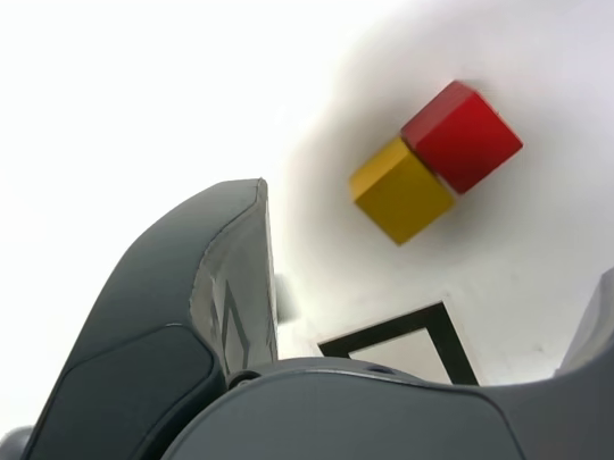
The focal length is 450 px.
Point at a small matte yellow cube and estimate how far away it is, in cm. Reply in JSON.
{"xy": [395, 189], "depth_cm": 24.1}
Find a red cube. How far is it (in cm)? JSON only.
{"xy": [458, 135], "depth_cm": 22.5}
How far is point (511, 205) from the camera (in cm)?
27.7
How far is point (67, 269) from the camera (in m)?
0.337
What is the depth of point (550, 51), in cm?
23.9
